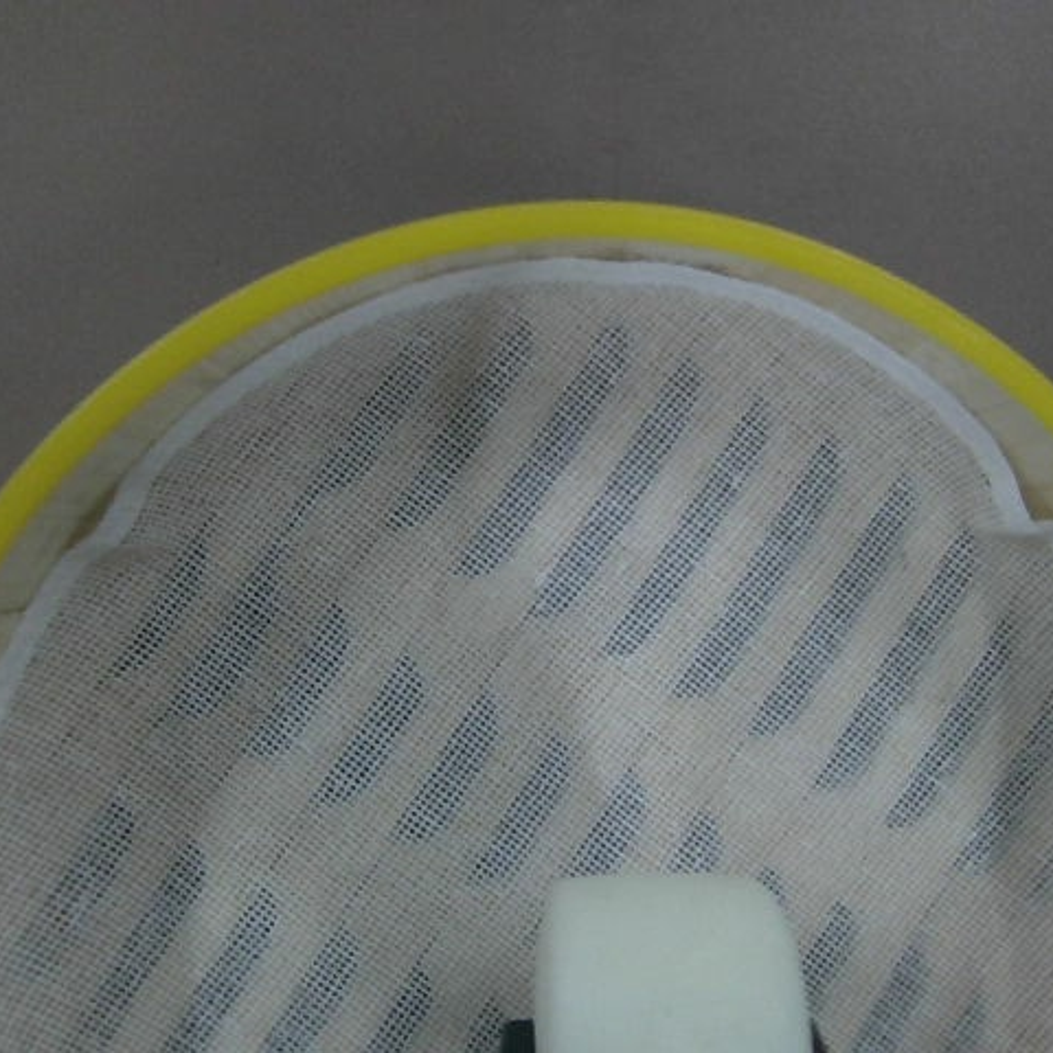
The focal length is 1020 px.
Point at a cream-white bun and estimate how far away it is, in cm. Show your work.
Location: (670, 968)
Edge pixels: (536, 964), (799, 964)
Span in the image = 799 - 536 = 263 px
Real span ≈ 3.4 cm
Depth = focal length * real span / span in the image = 1020 * 3.4 / 263 = 13.2 cm
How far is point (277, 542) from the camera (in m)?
0.185
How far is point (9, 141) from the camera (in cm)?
20.8
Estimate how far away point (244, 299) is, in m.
0.152
